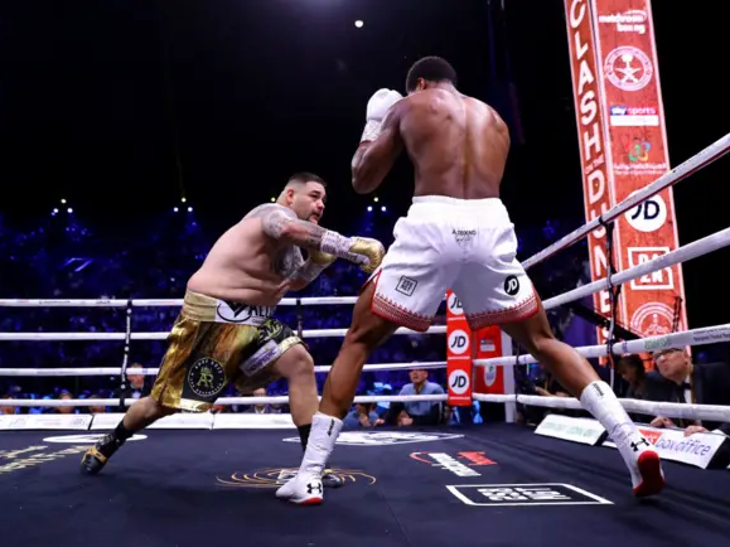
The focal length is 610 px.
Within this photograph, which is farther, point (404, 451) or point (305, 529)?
point (404, 451)

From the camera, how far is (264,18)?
25.0 feet

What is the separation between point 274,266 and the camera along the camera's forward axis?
220 centimetres

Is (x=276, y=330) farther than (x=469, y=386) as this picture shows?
No

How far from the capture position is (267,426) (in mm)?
3924

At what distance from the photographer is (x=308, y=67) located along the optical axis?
9.08 m

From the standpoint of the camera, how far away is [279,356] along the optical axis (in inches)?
84.0

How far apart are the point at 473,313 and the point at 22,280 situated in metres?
12.3

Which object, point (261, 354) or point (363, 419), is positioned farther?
point (363, 419)

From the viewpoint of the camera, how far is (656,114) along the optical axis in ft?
16.8

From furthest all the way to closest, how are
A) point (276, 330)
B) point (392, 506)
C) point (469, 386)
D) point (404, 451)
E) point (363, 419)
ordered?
point (363, 419)
point (469, 386)
point (404, 451)
point (276, 330)
point (392, 506)

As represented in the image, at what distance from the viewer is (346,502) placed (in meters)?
1.53

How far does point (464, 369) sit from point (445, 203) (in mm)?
2637

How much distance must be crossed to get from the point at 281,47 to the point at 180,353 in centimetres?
727

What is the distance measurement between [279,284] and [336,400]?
0.69m

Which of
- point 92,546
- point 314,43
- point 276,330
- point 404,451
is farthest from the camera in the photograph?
point 314,43

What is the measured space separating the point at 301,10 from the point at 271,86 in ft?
7.40

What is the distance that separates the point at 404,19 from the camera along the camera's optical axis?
24.8ft

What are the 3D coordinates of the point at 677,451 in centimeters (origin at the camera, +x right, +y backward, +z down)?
(108, -207, 62)

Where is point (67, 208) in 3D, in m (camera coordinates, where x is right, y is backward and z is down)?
(-6.08, -12.49, -1.33)

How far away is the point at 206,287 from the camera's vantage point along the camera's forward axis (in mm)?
2137

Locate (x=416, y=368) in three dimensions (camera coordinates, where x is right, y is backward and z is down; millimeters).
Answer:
(371, -4342, 683)

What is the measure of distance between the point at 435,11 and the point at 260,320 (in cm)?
627
